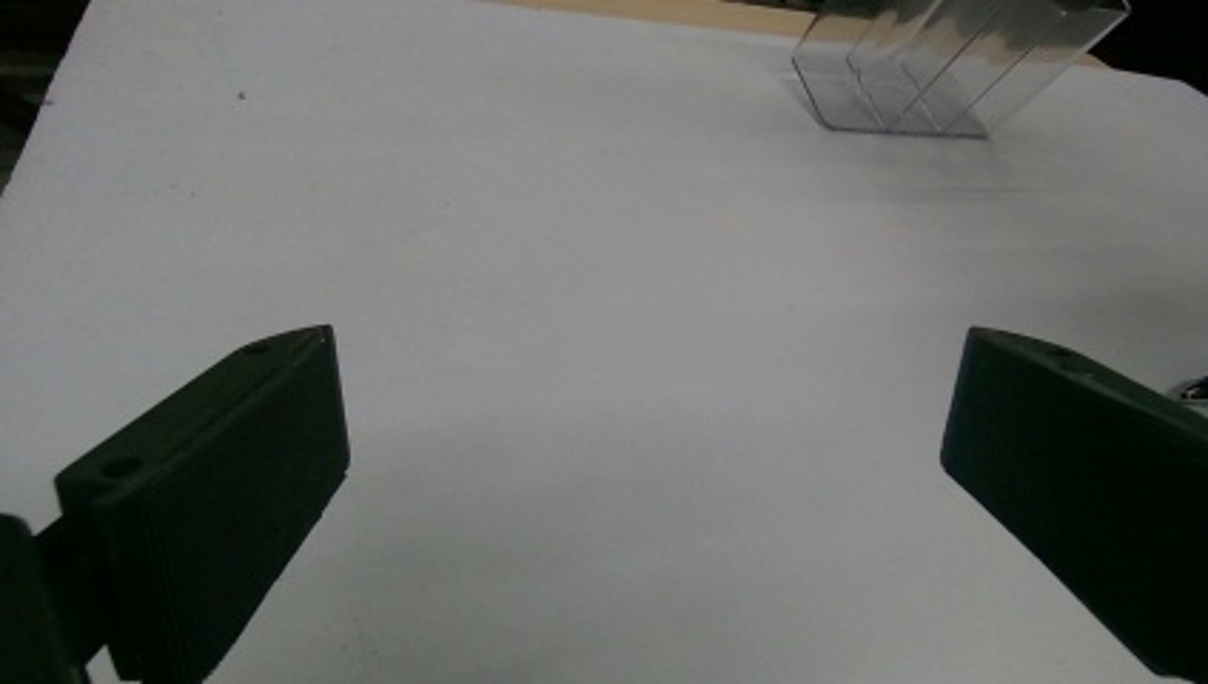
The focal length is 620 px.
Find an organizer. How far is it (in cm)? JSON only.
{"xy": [947, 66], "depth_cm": 33.0}
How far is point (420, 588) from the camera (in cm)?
14.5
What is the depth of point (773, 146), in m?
0.31
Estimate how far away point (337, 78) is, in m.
0.26
